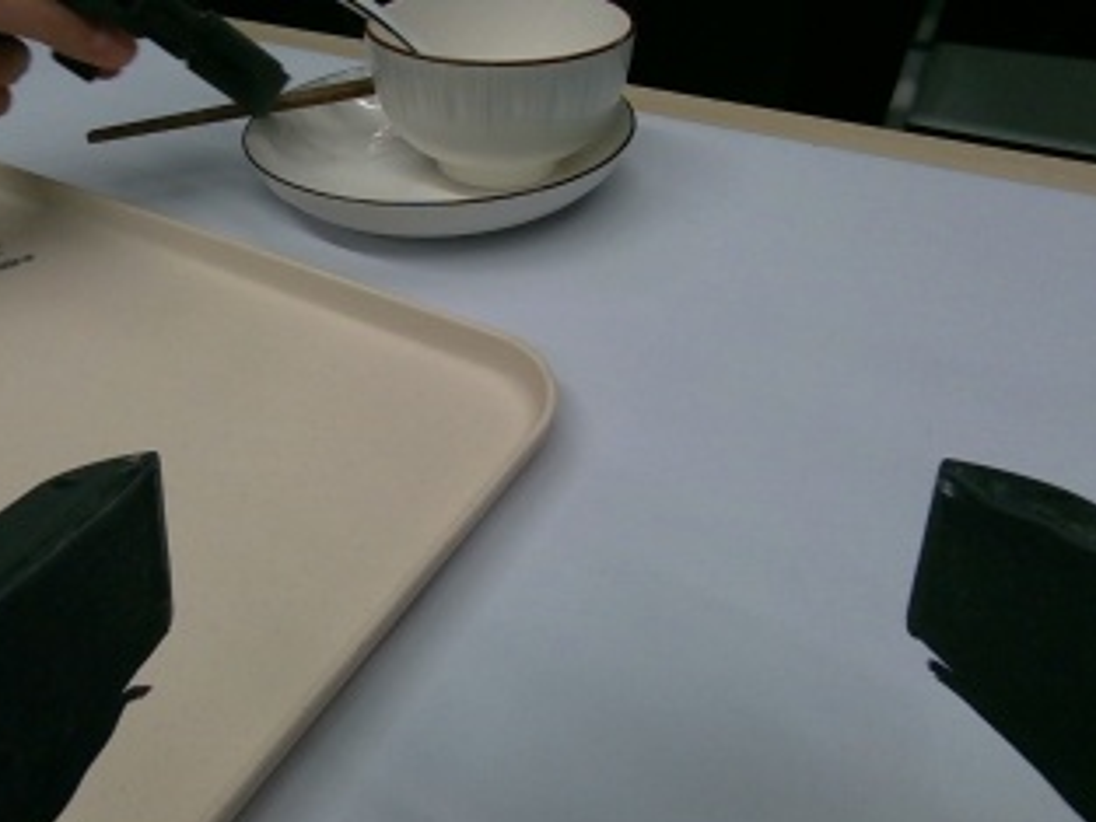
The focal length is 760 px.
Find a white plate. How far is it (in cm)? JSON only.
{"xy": [334, 162], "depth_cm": 37.0}
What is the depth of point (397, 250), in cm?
32.1
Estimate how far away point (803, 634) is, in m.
0.181
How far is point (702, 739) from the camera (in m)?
0.164
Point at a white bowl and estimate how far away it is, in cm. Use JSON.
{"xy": [502, 103], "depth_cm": 29.6}
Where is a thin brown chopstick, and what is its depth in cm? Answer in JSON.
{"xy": [306, 96], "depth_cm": 36.7}
